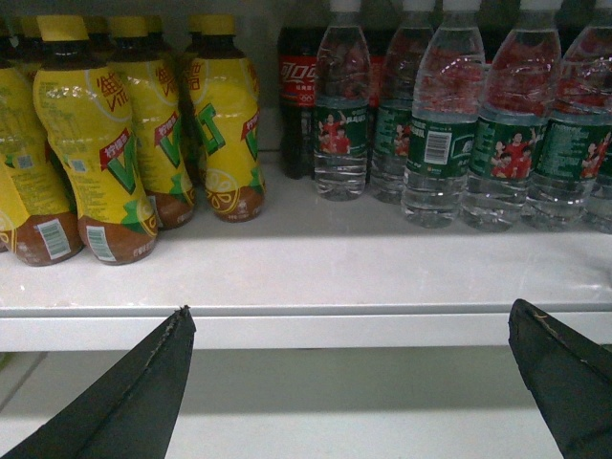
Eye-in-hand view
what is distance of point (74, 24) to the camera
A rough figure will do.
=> 28 cm.
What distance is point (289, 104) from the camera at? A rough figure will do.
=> 48 cm.
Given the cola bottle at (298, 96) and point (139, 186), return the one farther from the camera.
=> The cola bottle at (298, 96).
